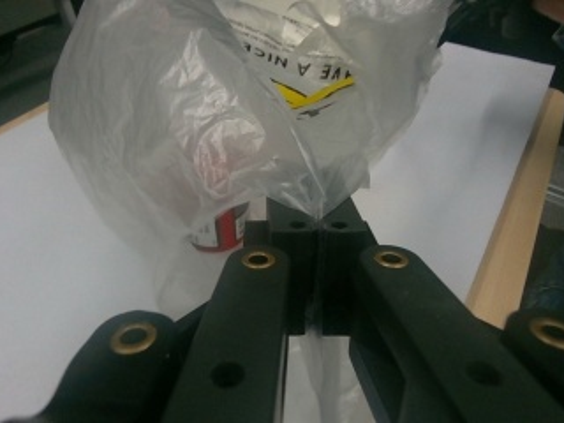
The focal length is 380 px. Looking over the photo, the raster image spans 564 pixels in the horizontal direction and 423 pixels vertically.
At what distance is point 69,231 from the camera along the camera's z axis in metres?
0.344

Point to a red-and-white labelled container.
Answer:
(221, 231)

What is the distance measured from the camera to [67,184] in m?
0.383

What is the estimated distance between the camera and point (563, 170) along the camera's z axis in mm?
1374

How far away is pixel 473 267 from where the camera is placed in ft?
1.097

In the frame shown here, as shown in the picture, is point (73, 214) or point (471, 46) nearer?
point (73, 214)

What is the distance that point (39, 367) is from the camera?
0.861 ft

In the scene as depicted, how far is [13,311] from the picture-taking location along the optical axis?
290 mm

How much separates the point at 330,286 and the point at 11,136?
48.0 centimetres

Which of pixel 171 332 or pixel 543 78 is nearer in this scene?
pixel 171 332

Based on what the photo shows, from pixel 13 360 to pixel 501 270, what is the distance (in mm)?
393

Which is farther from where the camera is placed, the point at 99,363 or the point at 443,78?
the point at 443,78

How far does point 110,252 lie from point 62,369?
0.329ft

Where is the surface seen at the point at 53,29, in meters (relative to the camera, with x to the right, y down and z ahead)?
(-1.261, -1.008, 2.075)

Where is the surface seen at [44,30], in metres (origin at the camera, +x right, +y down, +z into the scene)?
(-1.309, -0.998, 2.073)

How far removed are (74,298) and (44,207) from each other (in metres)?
0.116

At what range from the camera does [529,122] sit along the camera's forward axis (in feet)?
1.590

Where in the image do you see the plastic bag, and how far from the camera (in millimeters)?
[254,113], 122 millimeters

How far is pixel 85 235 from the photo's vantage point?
342 mm
